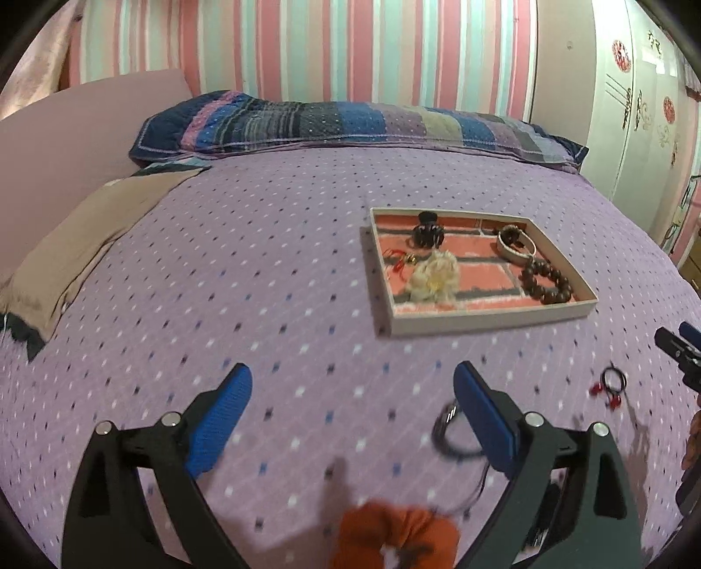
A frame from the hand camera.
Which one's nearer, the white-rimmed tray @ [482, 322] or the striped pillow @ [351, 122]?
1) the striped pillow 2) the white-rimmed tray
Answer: 2)
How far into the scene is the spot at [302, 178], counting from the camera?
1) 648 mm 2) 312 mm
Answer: 1)
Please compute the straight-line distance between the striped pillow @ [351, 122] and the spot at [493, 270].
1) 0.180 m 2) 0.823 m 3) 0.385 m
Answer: 2)
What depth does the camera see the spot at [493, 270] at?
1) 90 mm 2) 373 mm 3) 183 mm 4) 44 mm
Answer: 2)
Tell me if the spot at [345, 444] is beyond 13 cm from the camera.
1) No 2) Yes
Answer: 2)
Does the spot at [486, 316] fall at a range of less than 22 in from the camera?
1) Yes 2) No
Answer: 1)
